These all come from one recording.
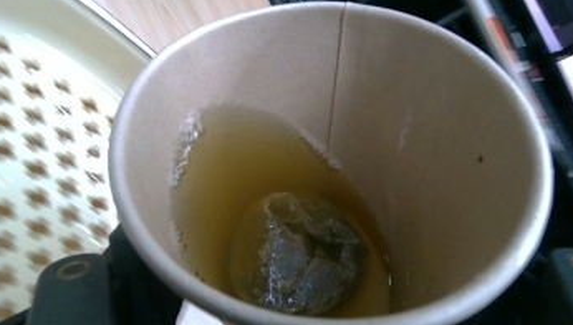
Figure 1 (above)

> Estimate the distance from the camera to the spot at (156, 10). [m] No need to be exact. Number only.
0.3
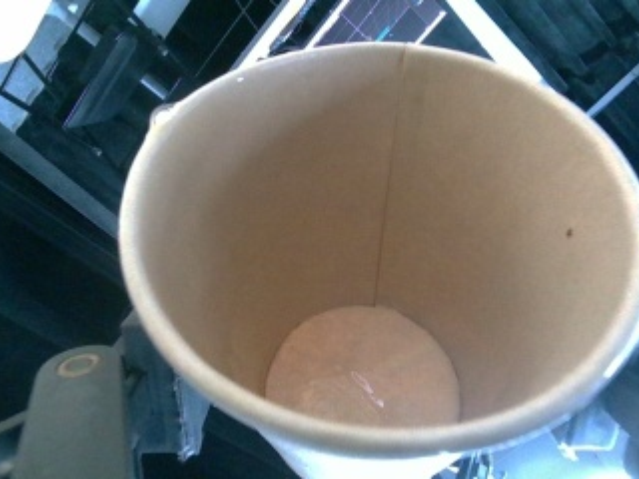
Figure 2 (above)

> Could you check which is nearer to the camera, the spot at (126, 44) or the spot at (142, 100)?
spot at (126, 44)
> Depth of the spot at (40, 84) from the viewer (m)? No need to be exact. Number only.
1.6
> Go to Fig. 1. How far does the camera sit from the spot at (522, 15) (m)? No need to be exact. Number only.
1.6
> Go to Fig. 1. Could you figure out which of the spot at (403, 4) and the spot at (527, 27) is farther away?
spot at (403, 4)
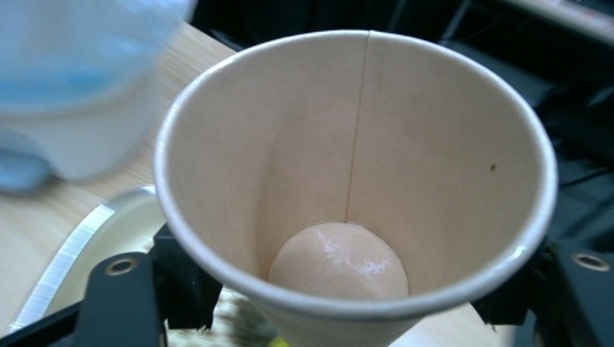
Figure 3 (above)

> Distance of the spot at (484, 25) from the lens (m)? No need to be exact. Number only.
1.7
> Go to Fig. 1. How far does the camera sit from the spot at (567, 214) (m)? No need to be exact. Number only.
1.4
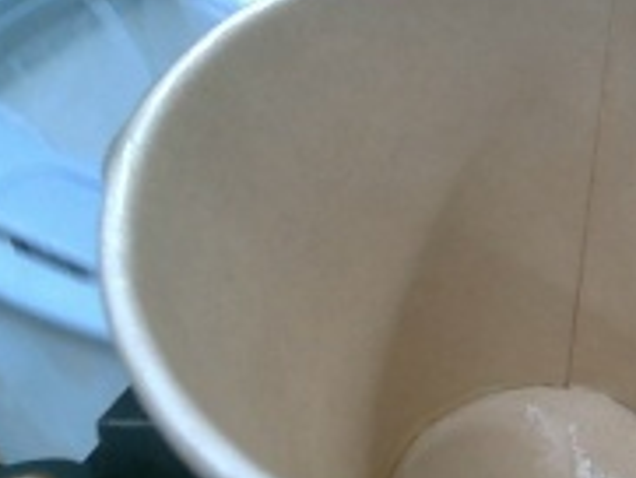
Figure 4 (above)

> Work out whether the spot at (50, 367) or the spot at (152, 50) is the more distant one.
spot at (152, 50)
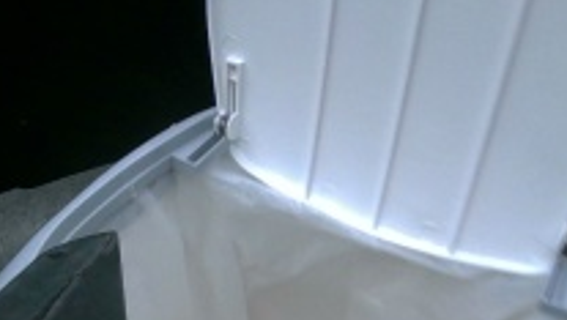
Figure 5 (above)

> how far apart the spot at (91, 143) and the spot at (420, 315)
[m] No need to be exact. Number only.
1.4
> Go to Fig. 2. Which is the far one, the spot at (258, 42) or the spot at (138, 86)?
spot at (138, 86)
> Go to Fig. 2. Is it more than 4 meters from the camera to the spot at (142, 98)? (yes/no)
No.
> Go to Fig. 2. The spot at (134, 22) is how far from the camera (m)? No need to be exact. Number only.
1.6
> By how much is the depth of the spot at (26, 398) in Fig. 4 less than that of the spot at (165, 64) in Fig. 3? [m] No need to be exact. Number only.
0.3
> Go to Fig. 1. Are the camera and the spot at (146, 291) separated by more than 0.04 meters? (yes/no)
Yes.
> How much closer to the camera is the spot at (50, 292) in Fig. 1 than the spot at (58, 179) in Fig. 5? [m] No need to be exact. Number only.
1.5
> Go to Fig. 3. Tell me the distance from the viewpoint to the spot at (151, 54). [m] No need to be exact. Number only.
0.3
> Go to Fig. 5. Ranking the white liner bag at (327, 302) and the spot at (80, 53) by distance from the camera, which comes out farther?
spot at (80, 53)
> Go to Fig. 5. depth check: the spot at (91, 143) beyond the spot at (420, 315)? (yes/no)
Yes.
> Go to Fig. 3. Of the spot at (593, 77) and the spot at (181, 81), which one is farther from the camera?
spot at (593, 77)
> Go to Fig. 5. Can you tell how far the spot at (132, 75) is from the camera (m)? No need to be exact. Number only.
1.5
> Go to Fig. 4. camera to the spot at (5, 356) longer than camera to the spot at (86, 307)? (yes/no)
Yes.
